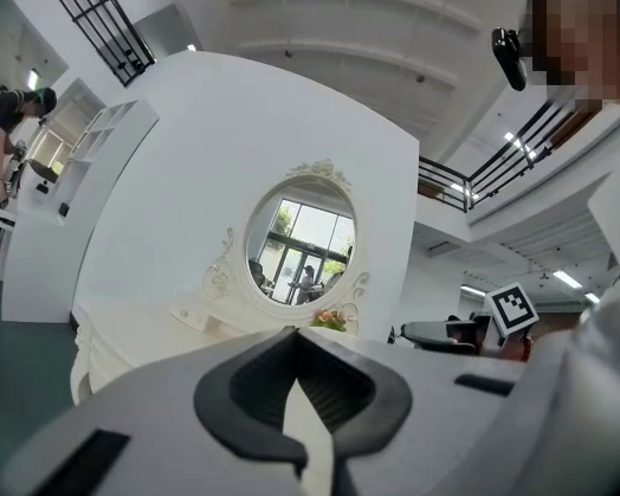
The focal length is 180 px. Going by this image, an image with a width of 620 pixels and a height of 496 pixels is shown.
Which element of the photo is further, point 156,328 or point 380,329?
point 380,329

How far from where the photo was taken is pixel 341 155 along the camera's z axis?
85.9 centimetres

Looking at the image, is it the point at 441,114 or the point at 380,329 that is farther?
the point at 441,114

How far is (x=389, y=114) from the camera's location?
4.515m

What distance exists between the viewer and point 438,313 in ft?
11.106

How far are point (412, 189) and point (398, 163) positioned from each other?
0.167 m

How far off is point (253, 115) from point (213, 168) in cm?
46.6

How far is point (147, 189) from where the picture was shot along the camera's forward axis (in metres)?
0.843

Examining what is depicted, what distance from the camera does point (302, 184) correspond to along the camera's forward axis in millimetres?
814

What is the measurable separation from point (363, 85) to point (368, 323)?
5.969 metres

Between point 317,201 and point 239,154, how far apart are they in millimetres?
522

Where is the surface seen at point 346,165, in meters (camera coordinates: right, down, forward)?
(0.186, -0.417, 0.844)

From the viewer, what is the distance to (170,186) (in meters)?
0.838

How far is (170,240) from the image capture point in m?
0.757

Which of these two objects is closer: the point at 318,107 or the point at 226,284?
the point at 226,284

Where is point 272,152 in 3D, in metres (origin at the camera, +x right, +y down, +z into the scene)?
(-0.194, -0.512, 0.862)

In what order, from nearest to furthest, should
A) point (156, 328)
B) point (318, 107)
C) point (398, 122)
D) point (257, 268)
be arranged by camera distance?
point (156, 328), point (257, 268), point (318, 107), point (398, 122)

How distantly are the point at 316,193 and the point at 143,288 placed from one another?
102.1 cm

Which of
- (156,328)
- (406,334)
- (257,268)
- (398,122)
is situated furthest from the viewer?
(398,122)

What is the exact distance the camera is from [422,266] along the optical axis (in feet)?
11.870

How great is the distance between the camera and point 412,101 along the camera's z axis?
3836 mm

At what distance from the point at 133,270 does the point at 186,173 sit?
64.1 centimetres

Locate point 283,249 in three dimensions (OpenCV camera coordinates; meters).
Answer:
(-0.114, 0.005, 0.756)
